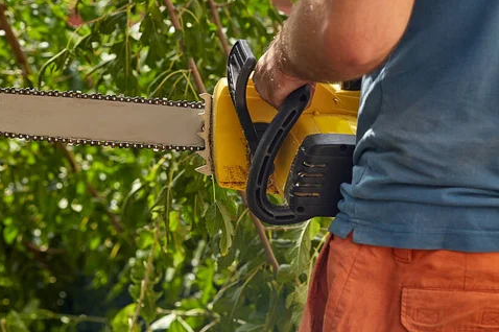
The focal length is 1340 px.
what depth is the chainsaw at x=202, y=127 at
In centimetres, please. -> Somewhere near 181.6 cm.
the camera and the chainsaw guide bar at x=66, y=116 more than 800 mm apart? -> Yes
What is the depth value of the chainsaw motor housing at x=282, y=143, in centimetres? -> Roughly 172.4 cm from the viewpoint.
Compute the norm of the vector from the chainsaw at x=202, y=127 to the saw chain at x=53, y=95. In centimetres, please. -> About 20.6 cm.
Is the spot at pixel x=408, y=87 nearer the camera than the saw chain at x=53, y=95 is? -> Yes
